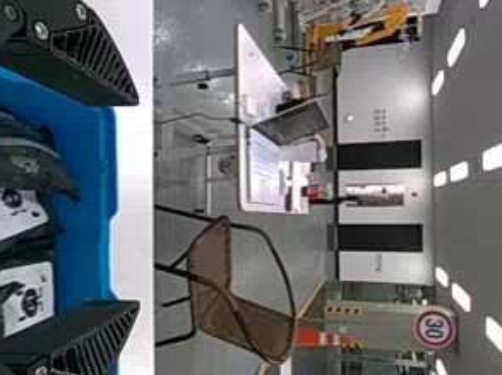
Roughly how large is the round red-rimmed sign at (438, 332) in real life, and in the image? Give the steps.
Actual size ~ 47.2 cm
Edges: (421, 315), (450, 344)
Size in pixels = sqrt((450 - 421)**2 + (344 - 315)**2) = 41 px
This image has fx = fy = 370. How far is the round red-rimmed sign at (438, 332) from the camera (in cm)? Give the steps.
Distance from the camera = focal length * actual size / size in pixels = 370 * 47.2 / 41 = 426.0 cm
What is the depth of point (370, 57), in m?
7.280
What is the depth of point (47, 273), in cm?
34.7
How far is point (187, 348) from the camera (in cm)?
224.4
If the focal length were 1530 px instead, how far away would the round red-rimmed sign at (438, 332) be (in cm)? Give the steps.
Distance from the camera = focal length * actual size / size in pixels = 1530 * 47.2 / 41 = 1761.4 cm
